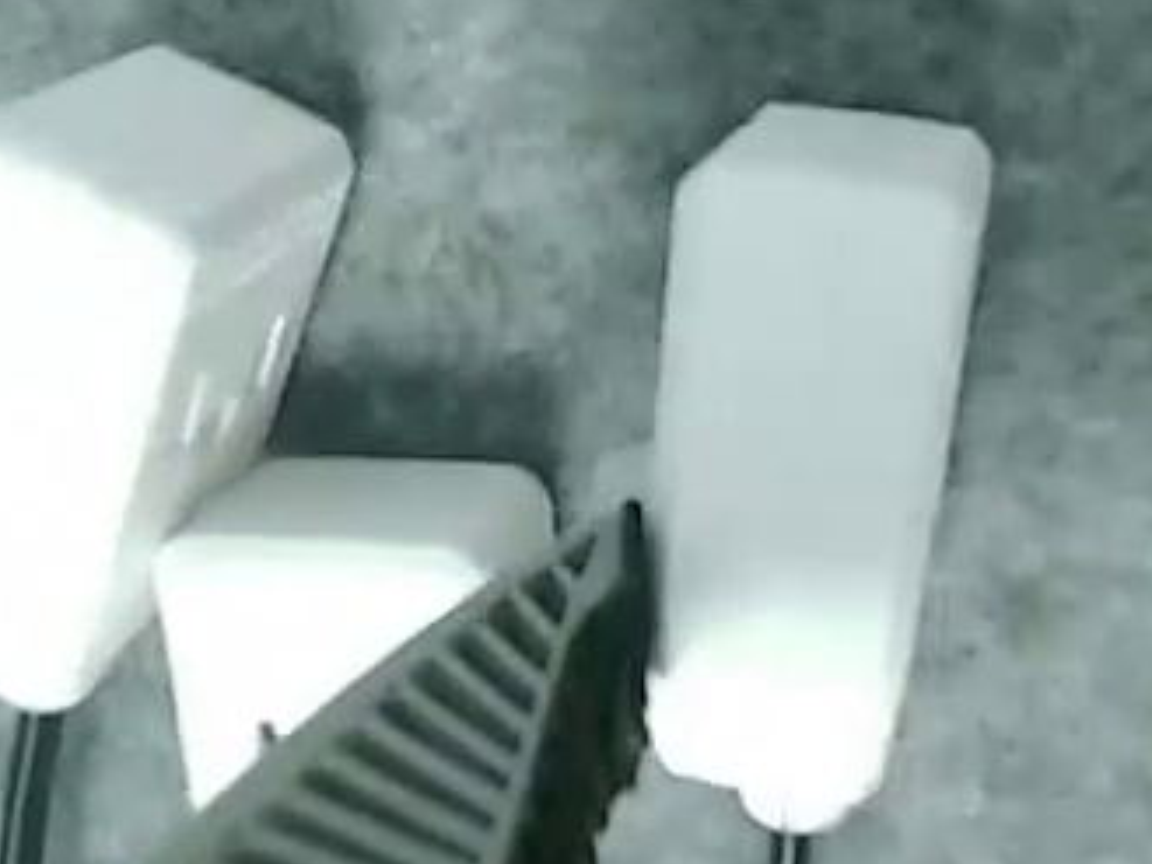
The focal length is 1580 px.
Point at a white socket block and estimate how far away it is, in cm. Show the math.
Pixel: (828, 225)
Edge pixels: (657, 446), (945, 487)
Span in the image = sqrt((945 - 657)**2 + (487 - 446)**2) = 291 px
Physical span ~ 2.3 cm
Distance = focal length * physical span / span in the image = 1580 * 2.3 / 291 = 12.5 cm
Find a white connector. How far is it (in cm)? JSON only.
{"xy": [320, 564], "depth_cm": 14.4}
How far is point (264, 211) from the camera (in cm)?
13.8
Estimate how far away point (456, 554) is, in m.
0.143
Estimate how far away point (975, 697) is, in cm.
15.9
